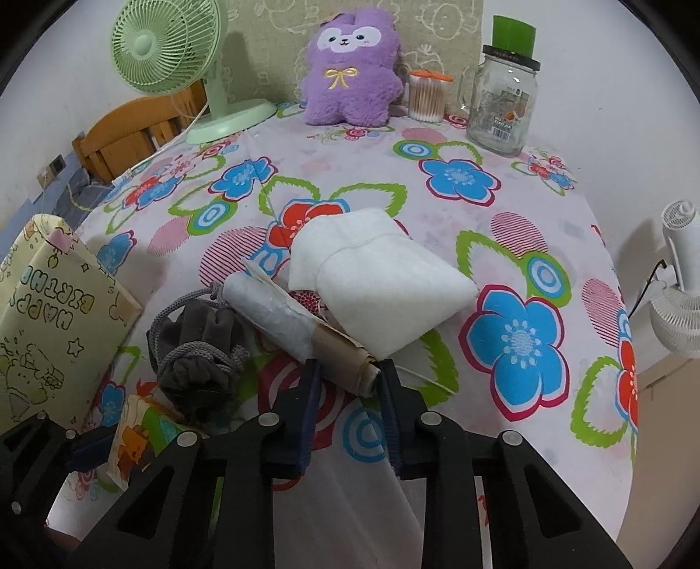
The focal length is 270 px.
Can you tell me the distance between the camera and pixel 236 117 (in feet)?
1.107

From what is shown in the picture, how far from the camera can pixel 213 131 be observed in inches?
13.08

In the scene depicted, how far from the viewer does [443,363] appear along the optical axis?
132 millimetres

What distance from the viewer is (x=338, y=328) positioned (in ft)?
0.412

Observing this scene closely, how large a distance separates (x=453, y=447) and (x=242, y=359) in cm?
10.4

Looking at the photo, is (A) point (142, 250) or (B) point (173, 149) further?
(B) point (173, 149)

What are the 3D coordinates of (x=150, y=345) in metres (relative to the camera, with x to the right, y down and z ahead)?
(-0.106, 0.025, 0.115)

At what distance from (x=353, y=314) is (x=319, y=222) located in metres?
0.062

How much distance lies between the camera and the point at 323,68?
0.851ft

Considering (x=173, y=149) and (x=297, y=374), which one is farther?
(x=173, y=149)

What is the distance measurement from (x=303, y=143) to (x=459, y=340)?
0.926ft

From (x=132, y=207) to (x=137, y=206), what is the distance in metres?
0.011

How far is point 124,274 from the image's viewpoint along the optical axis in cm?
18.5

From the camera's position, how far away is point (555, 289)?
15.3 centimetres

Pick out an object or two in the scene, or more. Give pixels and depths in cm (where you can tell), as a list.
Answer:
- green fan (166, 47)
- purple plush toy (350, 79): 25.8 cm
- cotton-swab tub (426, 99): 29.1 cm
- glass jar (502, 104)
- grey drawstring pouch (197, 345): 10.6 cm
- white fan (677, 298)

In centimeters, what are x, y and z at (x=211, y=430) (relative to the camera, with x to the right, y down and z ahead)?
(-7.2, 6.9, 11.7)

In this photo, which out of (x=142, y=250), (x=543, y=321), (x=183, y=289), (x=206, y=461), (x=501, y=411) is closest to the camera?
(x=206, y=461)

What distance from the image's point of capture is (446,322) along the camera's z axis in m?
0.145
